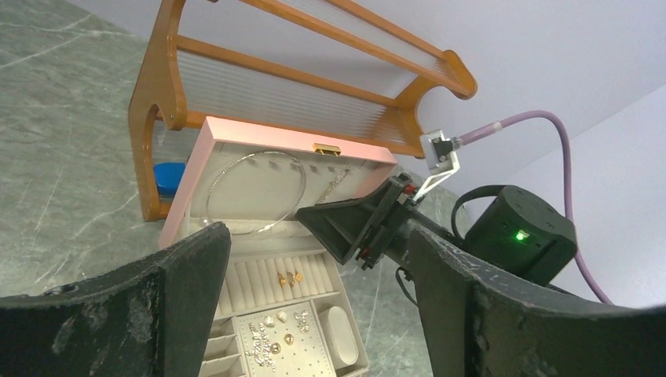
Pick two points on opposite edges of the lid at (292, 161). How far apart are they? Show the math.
Real size ≈ 21.7 cm
Edge pixels: (180, 183), (376, 146)
Size in the image = √((376 − 180)² + (183 − 146)²) = 199 px
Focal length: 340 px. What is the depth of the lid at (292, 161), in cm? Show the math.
Distance from the camera = focal length × real size ÷ size in the image = 340 × 21.7 ÷ 199 = 37.1 cm
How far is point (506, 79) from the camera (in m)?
0.731
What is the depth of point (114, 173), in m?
0.447
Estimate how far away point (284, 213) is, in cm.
41.4
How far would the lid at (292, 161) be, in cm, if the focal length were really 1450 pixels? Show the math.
Distance from the camera = focal length × real size ÷ size in the image = 1450 × 21.7 ÷ 199 = 158.1 cm
